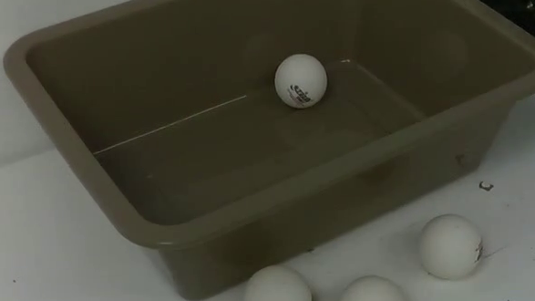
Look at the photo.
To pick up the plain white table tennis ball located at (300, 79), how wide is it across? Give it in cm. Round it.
Roughly 4 cm.
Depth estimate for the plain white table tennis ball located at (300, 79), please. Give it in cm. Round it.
Somewhere near 62 cm.
